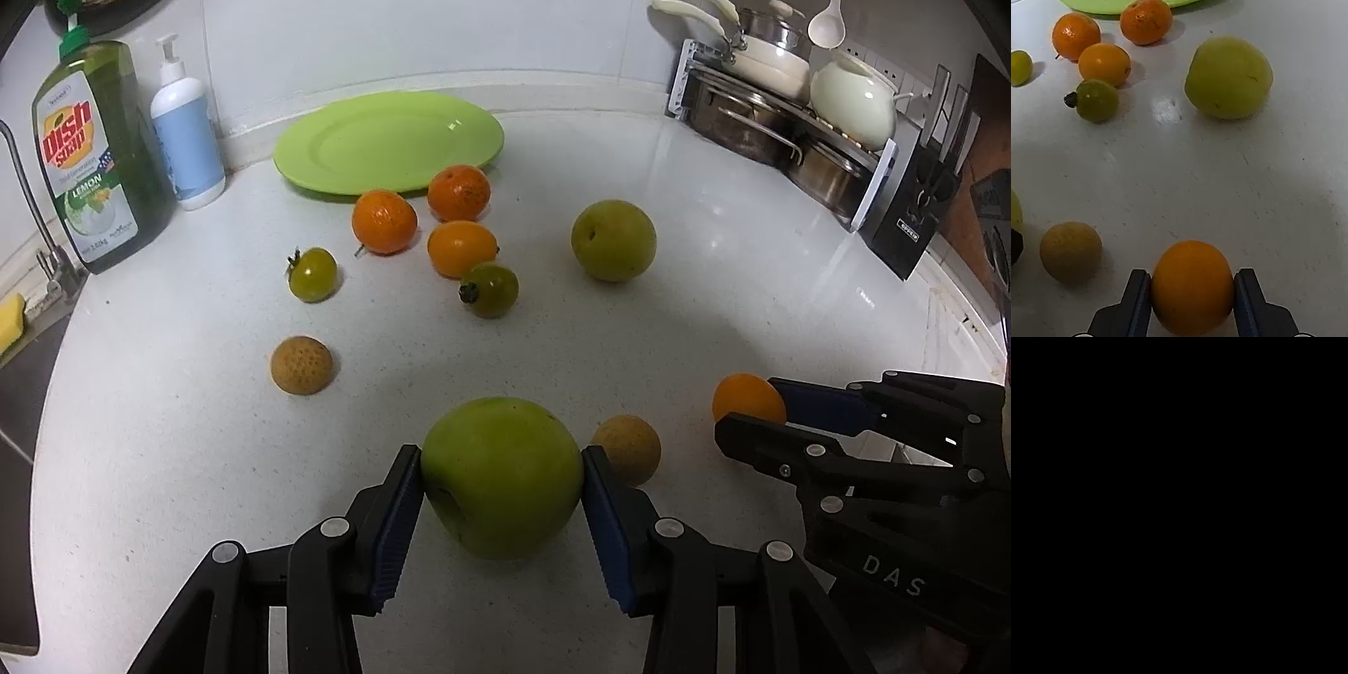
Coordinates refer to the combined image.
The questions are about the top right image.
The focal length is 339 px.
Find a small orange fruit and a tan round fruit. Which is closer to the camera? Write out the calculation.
Small orange fruit: pixel (1192, 286), depth ~ 10.8 cm
Tan round fruit: pixel (1071, 252), depth ~ 13.6 cm
Compare the depths: 10.8 < 13.6
Closer to the camera: small orange fruit
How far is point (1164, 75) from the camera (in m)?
0.236
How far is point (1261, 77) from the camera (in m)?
0.176
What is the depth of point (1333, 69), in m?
0.234
